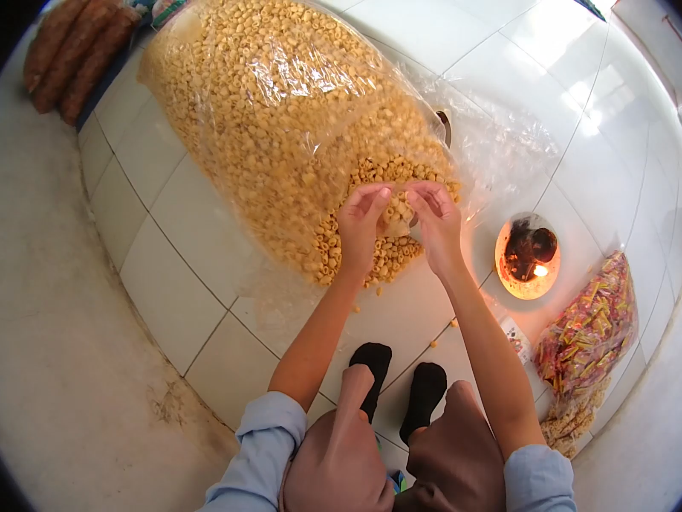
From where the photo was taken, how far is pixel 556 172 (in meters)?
0.496

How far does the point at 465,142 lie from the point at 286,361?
52.2cm

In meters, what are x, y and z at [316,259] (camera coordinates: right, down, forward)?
(-0.044, 0.007, 0.477)

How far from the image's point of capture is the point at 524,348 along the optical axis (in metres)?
0.481

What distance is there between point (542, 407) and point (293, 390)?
714mm

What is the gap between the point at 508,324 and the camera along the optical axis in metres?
0.491

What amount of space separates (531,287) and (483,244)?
0.166 m

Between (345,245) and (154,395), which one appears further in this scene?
(154,395)

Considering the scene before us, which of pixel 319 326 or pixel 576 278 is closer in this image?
pixel 319 326

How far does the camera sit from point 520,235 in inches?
19.69

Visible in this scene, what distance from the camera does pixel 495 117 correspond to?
1.659 ft

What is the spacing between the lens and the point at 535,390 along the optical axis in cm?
49.4

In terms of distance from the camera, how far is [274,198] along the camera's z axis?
0.450 metres

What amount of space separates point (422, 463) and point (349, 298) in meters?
0.276

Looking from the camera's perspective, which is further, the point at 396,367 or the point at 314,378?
the point at 396,367

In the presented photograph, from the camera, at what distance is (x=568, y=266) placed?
19.86 inches

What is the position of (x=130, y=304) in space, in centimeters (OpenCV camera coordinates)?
(-64.9, 13.9, 60.1)

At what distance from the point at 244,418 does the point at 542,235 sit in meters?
0.616

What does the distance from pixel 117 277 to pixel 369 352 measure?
2.616 feet

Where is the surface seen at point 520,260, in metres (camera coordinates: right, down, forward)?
(0.406, 0.007, 0.491)

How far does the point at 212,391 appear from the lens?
0.580 m
